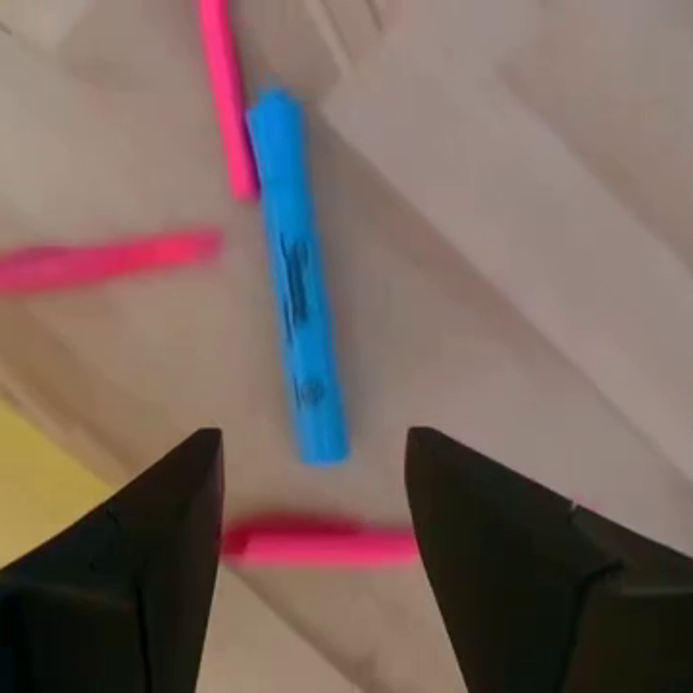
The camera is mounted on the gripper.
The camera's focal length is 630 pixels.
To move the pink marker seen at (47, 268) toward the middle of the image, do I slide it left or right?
right
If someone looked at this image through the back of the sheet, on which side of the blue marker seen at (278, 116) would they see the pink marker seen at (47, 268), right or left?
right
